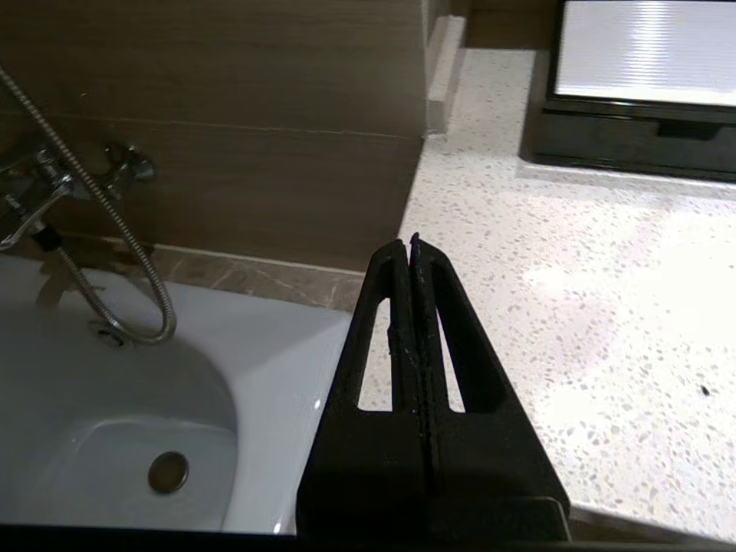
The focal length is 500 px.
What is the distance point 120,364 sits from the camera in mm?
813

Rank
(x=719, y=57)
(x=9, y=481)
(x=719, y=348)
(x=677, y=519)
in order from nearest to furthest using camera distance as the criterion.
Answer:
(x=677, y=519) < (x=719, y=348) < (x=719, y=57) < (x=9, y=481)

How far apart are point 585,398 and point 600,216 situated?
0.523ft

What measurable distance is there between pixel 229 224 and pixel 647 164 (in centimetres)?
50.2

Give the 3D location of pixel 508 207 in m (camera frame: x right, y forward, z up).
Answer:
(0.118, 0.421, 0.058)

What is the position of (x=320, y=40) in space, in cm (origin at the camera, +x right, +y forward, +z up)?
(-4.1, 42.7, 20.1)

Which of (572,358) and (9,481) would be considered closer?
(572,358)

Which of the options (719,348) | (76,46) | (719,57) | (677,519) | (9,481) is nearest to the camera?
(677,519)

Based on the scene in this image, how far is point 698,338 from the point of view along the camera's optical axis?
0.334 m

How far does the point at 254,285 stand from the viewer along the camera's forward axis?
70.8 cm

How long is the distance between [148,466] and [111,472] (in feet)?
0.237

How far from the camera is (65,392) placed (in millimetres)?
910

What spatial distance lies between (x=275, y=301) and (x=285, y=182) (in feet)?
0.542

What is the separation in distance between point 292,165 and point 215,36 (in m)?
0.152

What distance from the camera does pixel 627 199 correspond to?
0.410 meters

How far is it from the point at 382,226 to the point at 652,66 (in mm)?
317

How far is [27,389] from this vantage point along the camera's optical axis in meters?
0.874

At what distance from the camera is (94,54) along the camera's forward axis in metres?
0.498

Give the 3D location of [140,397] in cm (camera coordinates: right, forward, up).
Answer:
(-42.8, 92.8, -22.9)

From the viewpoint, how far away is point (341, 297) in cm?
69.4

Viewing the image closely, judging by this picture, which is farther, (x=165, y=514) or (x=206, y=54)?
(x=165, y=514)

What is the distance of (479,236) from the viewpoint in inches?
16.00

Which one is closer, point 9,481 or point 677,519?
point 677,519
